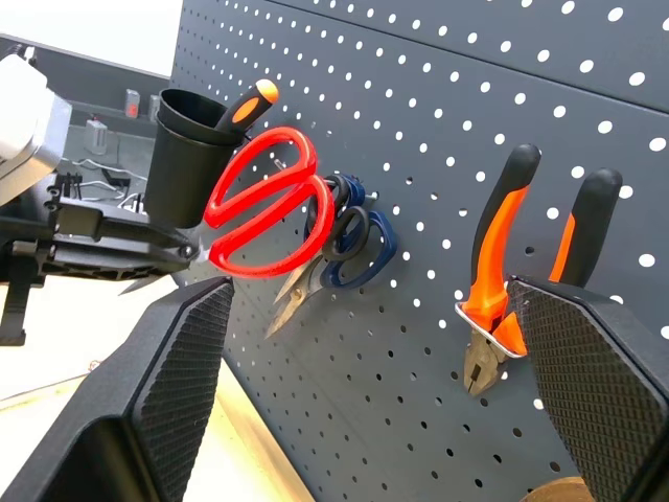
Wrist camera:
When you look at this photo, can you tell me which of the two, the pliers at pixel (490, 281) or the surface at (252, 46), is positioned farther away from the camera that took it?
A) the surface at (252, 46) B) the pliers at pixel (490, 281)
A)

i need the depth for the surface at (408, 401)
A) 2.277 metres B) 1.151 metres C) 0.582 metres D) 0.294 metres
D)

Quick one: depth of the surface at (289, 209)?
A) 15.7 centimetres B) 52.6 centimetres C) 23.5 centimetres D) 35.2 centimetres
C)

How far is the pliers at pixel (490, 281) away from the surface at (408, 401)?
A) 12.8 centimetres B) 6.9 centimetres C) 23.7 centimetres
A)

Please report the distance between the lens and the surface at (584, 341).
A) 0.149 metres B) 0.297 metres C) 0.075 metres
C)

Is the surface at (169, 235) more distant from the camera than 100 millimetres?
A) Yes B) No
A)

